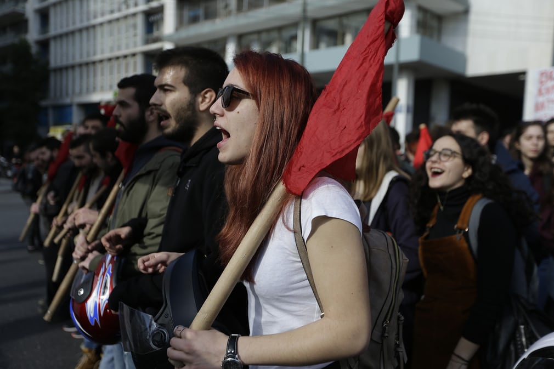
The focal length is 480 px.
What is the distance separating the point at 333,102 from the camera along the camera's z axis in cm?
129

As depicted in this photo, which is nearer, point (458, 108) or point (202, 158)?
point (202, 158)

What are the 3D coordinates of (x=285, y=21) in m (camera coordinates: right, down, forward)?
(0.42, -8.09, 23.62)

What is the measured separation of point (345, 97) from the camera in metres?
1.28

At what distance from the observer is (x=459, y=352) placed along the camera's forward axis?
7.52 ft

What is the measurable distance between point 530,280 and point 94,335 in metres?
2.27

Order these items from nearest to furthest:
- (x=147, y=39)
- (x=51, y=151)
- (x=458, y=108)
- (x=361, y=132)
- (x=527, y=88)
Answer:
(x=361, y=132) < (x=458, y=108) < (x=51, y=151) < (x=527, y=88) < (x=147, y=39)

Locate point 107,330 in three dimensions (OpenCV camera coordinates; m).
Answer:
(-0.78, 0.68, 2.20)

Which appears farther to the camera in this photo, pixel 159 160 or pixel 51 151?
pixel 51 151

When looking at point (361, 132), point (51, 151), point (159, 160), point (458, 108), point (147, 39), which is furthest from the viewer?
point (147, 39)

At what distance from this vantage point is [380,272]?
4.57 feet

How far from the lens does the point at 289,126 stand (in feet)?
4.50

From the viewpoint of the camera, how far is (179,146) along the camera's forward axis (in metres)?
2.82

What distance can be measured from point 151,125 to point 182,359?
85.2 inches

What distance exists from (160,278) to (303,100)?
989 millimetres

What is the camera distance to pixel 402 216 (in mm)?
2656

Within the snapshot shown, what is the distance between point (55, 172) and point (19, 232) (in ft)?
16.5

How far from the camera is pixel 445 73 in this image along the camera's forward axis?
21391mm

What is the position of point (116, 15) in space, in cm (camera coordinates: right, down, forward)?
(-1271, -1334, 3756)

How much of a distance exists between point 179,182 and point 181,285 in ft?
2.46

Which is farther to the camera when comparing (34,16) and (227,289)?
(34,16)

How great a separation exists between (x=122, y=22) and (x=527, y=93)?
3274cm

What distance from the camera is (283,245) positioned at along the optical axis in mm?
1280
